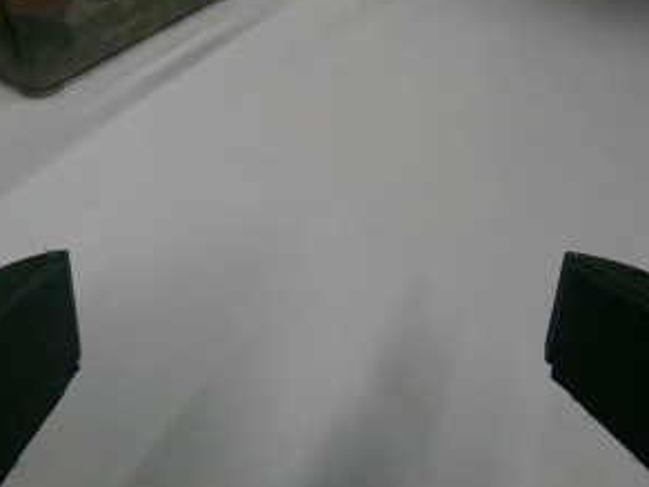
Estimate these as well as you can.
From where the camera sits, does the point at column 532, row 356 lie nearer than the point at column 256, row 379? Nope.
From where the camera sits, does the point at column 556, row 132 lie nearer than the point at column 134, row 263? Nope.
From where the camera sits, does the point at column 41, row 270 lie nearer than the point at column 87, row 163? Yep.
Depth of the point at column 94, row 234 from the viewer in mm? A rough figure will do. 155
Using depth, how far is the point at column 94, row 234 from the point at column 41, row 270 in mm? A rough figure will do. 86
